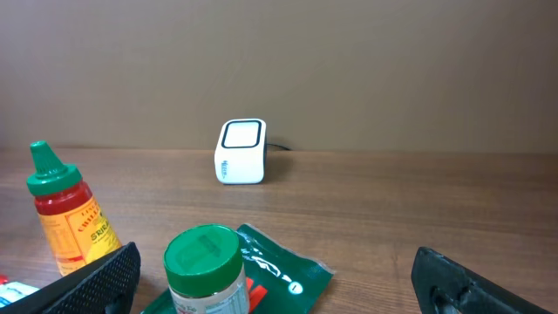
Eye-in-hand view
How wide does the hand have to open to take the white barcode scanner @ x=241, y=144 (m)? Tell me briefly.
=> Measured across, the white barcode scanner @ x=241, y=144 comes to 0.091 metres.
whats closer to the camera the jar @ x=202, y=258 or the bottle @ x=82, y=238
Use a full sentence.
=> Between the bottle @ x=82, y=238 and the jar @ x=202, y=258, the nearer to the camera turns out to be the jar.
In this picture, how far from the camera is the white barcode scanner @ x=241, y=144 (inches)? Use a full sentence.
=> The range from the camera to the white barcode scanner @ x=241, y=144 is 20.6 inches.
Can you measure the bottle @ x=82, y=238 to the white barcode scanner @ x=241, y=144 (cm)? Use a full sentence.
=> The bottle @ x=82, y=238 and the white barcode scanner @ x=241, y=144 are 29.9 centimetres apart.
